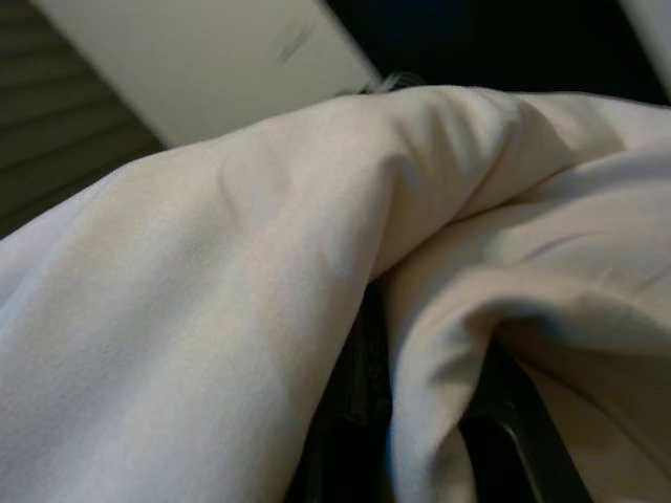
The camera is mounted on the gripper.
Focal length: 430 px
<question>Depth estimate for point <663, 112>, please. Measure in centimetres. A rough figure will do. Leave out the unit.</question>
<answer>13</answer>
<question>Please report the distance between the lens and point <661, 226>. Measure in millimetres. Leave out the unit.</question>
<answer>85</answer>
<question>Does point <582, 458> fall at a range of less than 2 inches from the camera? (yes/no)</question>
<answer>No</answer>
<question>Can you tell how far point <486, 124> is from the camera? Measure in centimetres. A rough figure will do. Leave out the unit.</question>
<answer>10</answer>
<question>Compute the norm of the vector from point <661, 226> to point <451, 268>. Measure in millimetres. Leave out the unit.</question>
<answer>47</answer>
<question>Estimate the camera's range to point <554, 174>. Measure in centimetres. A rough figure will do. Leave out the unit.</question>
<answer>11</answer>
